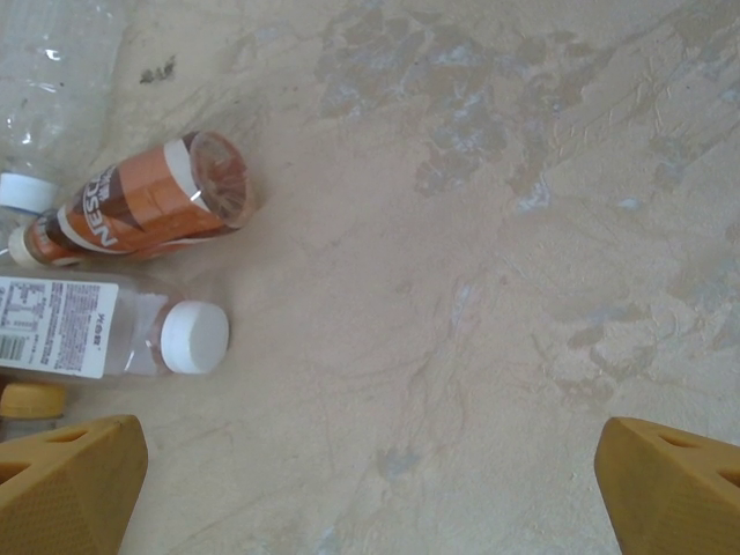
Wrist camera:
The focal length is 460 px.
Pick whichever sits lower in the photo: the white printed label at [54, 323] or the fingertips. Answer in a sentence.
In the photo, the fingertips appear lower than the white printed label at [54, 323].

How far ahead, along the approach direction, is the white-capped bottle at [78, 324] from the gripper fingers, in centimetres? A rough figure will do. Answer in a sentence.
The fingertips would draw level with the white-capped bottle at [78, 324] after a forward move of 14 centimetres.

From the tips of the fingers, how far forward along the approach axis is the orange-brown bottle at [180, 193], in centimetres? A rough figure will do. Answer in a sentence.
In the gripper's forward direction, the gap from the tips to the orange-brown bottle at [180, 193] measures 15 centimetres.

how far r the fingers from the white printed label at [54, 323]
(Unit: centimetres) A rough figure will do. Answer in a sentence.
The gap from the gripper tips to the white printed label at [54, 323] is around 24 centimetres.

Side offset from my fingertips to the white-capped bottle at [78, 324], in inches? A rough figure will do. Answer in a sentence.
The lateral shift required before the jaws line up with the white-capped bottle at [78, 324] is 7 inches to the left.

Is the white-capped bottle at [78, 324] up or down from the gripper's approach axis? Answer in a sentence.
For pointing at the white-capped bottle at [78, 324], the required vertical shift in gripper coordinates is down.

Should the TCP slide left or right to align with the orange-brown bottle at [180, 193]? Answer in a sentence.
Relative to the gripper, the orange-brown bottle at [180, 193] is on the left.

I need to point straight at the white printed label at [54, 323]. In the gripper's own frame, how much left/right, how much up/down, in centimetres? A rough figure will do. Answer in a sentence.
The in-plane displacement from the gripper axis to the white printed label at [54, 323] amounts to 18 centimetres to the left and 7 centimetres down.

